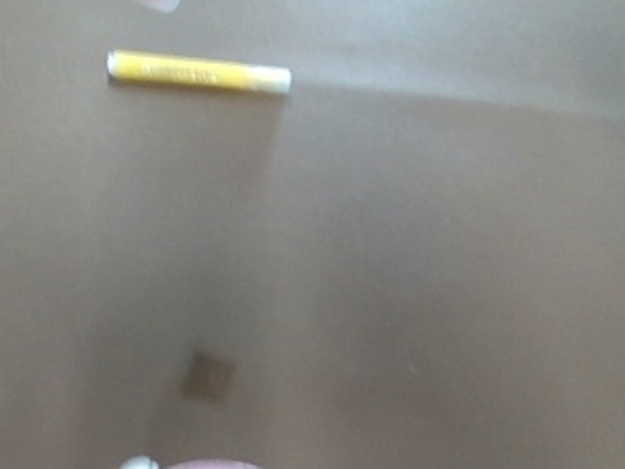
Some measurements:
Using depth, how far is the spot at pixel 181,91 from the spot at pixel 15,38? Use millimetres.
137 millimetres

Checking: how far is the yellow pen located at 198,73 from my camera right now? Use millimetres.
600 millimetres

